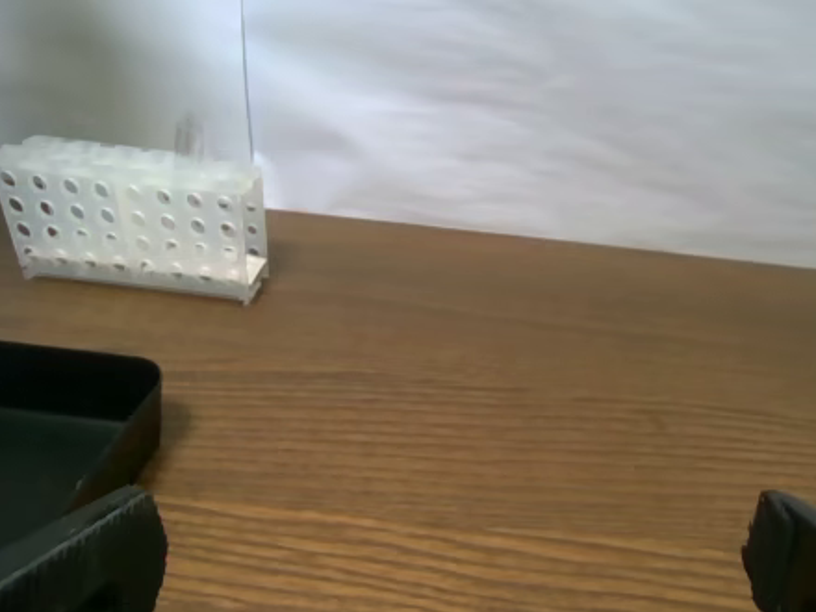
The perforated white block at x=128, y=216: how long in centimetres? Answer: That's around 18.7 centimeters.
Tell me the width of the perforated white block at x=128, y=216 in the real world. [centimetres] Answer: About 10.3 centimeters across.
